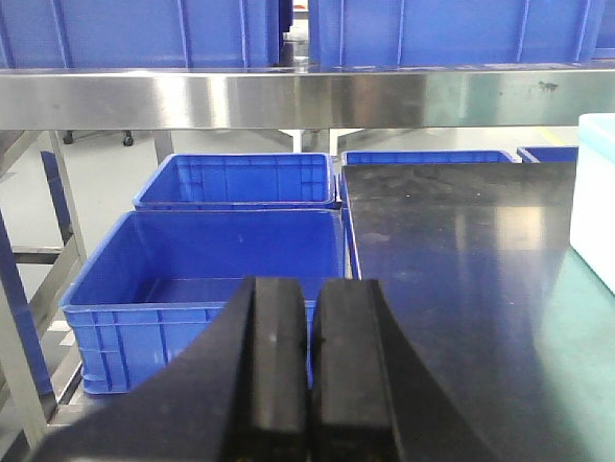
What's the as-the-crow-flies distance from the spot at pixel (274, 61) to the shelf @ (285, 97)? Tell me briefly. About 6.9 cm, straight-line.
What's the as-the-crow-flies distance from the spot at pixel (278, 99) to the spot at pixel (394, 282)? Tell me briefly. About 25.6 cm, straight-line.
What's the as-the-crow-flies distance from the spot at pixel (346, 423) to the spot at pixel (485, 174)? Tell me briefly. About 53.1 cm, straight-line.
What's the as-the-crow-flies distance from the spot at pixel (482, 270) to the spot at pixel (344, 69)? Tell me briefly. About 27.9 cm, straight-line.
Depth to the shelf @ (285, 97), please. Tell me briefly. Around 54.0 cm.
Could you estimate how far the spot at pixel (344, 69) is from the camera? Tell me briefly. Maybe 56.0 cm.
Estimate how far from the lens the spot at pixel (485, 174) is. Tell me briefly. 56.5 cm or so.
Estimate how far from the lens the spot at pixel (274, 61) is. Tell me briefly. Roughly 58.1 cm.
